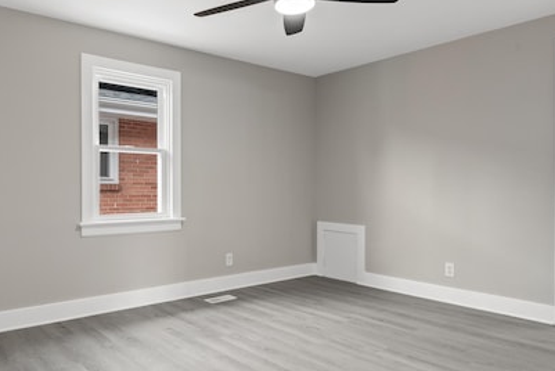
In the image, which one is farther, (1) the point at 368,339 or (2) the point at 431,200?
(2) the point at 431,200

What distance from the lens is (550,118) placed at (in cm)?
404

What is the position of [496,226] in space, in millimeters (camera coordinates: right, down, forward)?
(1964, 378, 4324)

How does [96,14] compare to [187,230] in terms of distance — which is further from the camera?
[187,230]

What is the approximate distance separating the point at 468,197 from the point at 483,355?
1.73 meters

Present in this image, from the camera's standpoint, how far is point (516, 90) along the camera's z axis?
13.9 ft

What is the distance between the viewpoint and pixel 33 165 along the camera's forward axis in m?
3.35

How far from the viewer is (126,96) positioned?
625cm

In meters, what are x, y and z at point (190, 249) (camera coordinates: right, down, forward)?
(-0.92, 0.67, 4.46)

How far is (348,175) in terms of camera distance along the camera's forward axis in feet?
18.0

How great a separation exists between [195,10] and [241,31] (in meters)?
0.61

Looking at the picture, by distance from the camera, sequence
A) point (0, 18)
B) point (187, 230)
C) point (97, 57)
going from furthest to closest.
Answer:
point (187, 230)
point (97, 57)
point (0, 18)

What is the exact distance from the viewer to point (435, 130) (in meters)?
4.74

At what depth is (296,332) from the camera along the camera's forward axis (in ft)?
11.3

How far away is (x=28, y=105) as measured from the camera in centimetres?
332

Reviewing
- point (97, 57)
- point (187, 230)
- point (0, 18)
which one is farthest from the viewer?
point (187, 230)

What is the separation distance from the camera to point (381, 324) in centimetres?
375

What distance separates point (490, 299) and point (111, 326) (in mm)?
3405

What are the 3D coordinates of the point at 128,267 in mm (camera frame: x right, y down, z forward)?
(-1412, 775, 3943)

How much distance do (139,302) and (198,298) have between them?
0.64 metres

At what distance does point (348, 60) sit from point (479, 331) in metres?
3.05

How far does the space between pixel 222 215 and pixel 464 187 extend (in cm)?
243
